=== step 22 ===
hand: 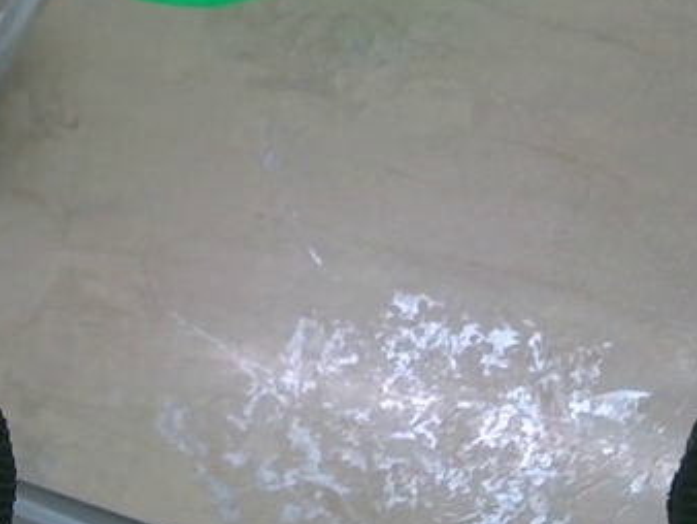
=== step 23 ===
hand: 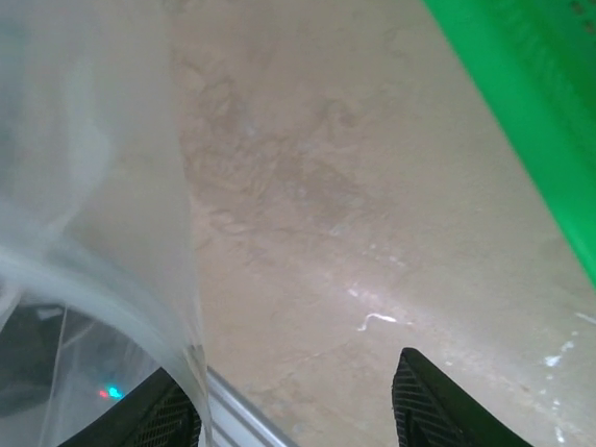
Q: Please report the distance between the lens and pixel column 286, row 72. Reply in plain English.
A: Around 294 mm.
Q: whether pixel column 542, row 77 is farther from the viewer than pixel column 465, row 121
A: no
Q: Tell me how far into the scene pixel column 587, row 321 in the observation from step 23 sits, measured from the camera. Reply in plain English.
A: Around 216 mm.
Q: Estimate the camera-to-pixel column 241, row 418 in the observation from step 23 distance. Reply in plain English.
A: Looks like 361 mm.
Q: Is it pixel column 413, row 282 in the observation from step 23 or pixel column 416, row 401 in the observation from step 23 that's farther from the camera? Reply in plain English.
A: It's pixel column 413, row 282 in the observation from step 23.
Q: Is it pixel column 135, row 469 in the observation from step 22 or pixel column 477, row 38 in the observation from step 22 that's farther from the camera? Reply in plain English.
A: The more distant is pixel column 135, row 469 in the observation from step 22.
